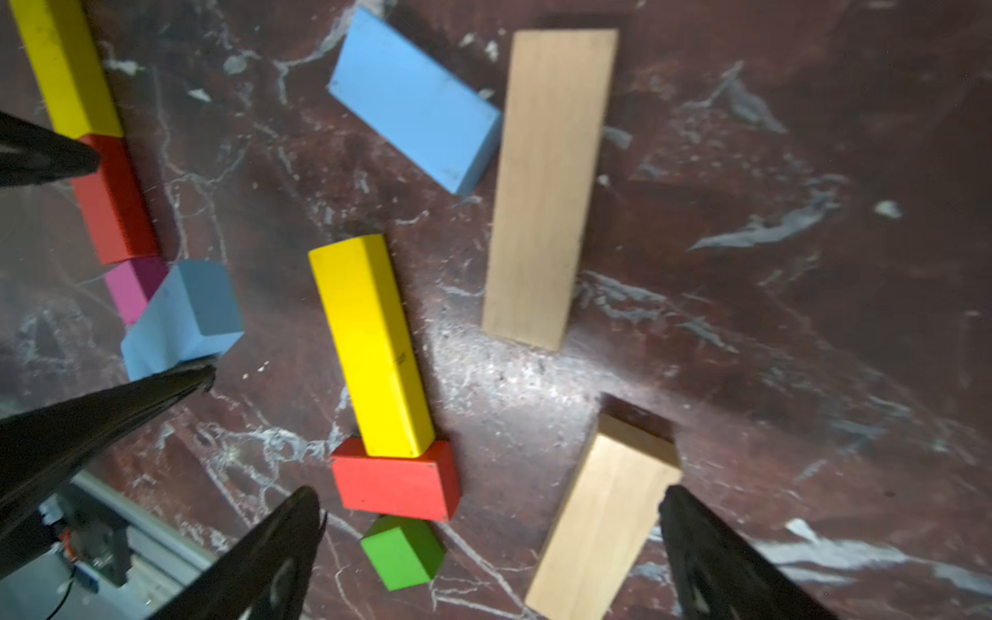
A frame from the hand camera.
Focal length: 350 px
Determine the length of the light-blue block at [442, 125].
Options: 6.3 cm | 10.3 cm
6.3 cm
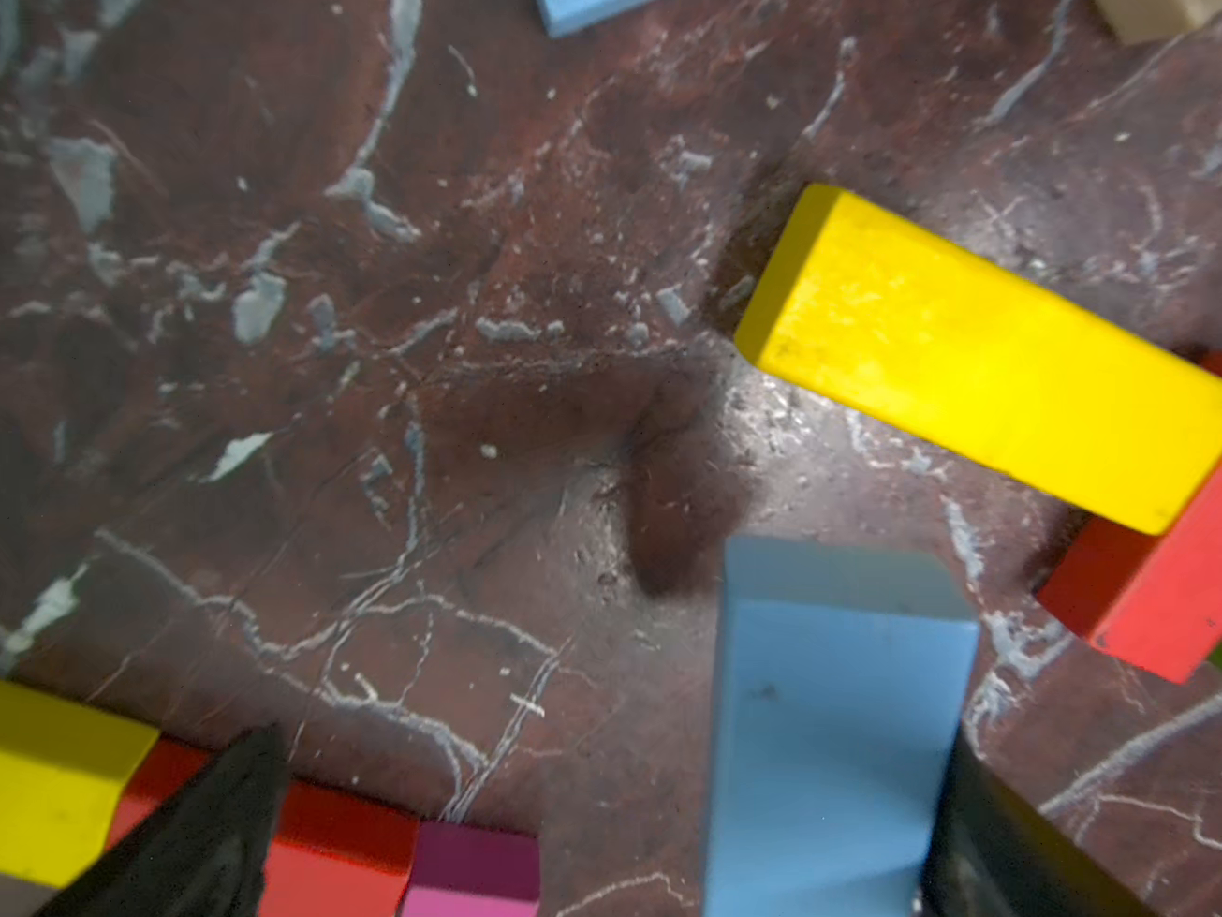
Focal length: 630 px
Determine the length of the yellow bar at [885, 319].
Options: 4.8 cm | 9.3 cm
9.3 cm
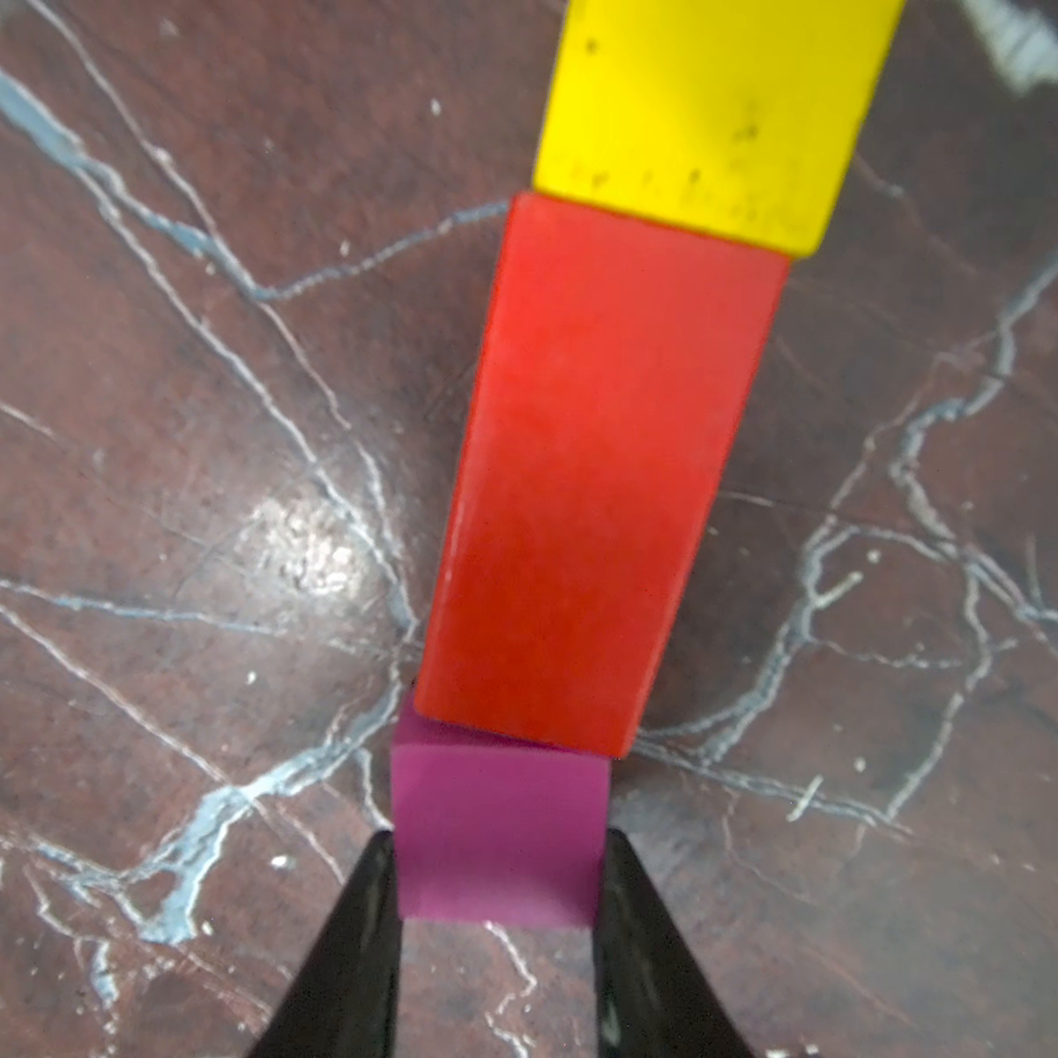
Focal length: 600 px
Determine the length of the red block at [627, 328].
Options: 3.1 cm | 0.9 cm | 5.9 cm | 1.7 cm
5.9 cm
